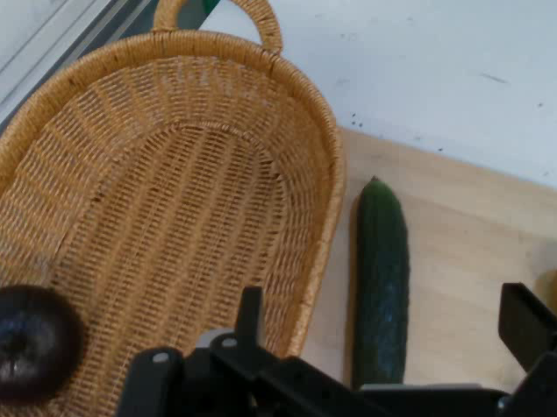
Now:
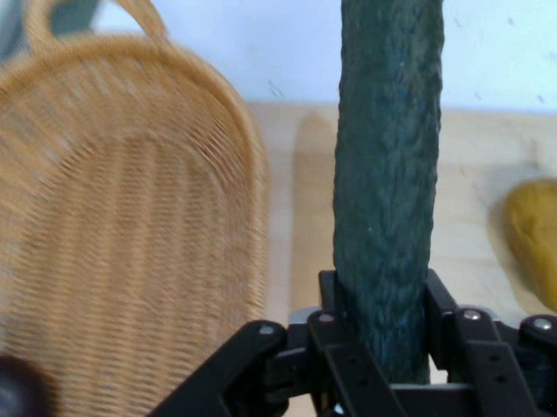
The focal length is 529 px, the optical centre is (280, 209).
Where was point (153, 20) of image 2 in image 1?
[273, 30]
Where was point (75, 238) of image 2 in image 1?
[140, 205]
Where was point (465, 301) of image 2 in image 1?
[493, 359]
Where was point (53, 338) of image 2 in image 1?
[96, 290]
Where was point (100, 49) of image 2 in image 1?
[216, 43]
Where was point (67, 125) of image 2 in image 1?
[162, 103]
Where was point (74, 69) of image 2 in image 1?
[187, 55]
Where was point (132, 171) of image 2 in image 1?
[207, 159]
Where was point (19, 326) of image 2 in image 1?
[67, 270]
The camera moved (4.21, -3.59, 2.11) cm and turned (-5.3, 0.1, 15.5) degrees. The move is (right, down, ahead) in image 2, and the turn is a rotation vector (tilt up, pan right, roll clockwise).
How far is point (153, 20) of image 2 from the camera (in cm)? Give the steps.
Match in image 1: (273, 30)
Lens distortion: small
Without the rotation = (273, 30) rotated by (5.3, -0.1, -15.5) degrees = (216, -17)
Disparity in x = 216 - 153 = 63 px
Pixels from centre = 216 - 280 = -64 px
Depth = (focal length · move right - pixels from centre · move ahead) / disparity = (529 · 4.21 - (-64) · 2.11) / 63 = (2227.09 - (-135.04)) / 63 = 2362.13 / 63 = 37.5 cm
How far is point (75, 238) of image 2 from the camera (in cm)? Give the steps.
Match in image 1: (140, 205)
Lens distortion: small
Without the rotation = (140, 205) rotated by (5.3, -0.1, -15.5) degrees = (136, 194)
Disparity in x = 136 - 75 = 61 px
Pixels from centre = 136 - 280 = -144 px
Depth = (focal length · move right - pixels from centre · move ahead) / disparity = (529 · 4.21 - (-144) · 2.11) / 61 = (2227.09 - (-303.84)) / 61 = 2530.93 / 61 = 41.5 cm
